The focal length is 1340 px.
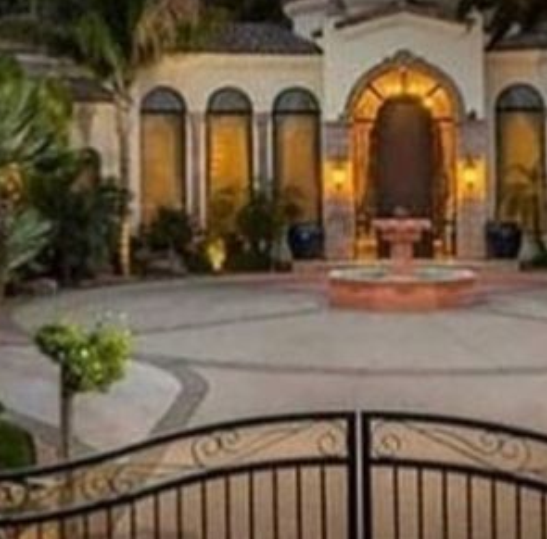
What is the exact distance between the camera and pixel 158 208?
99.3 feet

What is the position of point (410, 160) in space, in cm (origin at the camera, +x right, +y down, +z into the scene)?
(329, -262, 3188)

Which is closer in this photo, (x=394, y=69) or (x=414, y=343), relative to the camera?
(x=414, y=343)

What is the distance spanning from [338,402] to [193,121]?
16811 millimetres

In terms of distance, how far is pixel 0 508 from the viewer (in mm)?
10269

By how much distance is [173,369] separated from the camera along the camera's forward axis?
55.0ft

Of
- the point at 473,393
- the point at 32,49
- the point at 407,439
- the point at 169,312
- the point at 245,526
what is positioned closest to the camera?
the point at 245,526

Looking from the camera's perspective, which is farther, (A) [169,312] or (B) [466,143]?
(B) [466,143]

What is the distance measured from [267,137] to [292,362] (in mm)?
14131

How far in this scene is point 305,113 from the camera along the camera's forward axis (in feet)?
101

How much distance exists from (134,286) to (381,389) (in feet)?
40.5

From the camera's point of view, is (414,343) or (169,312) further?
(169,312)

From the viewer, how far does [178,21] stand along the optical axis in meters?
28.9

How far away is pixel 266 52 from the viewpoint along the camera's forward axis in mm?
30502

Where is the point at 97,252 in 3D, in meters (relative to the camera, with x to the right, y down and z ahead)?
(-3.51, -0.35, 27.14)

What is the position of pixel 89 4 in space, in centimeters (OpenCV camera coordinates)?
(-390, -563, 2832)

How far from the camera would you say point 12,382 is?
1579 cm

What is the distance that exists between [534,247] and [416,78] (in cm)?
471

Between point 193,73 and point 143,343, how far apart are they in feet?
41.3

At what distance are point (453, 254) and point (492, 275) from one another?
260 cm

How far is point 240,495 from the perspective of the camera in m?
11.5

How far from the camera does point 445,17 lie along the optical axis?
96.9 ft

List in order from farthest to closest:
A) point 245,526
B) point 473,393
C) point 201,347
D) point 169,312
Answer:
point 169,312 > point 201,347 > point 473,393 > point 245,526
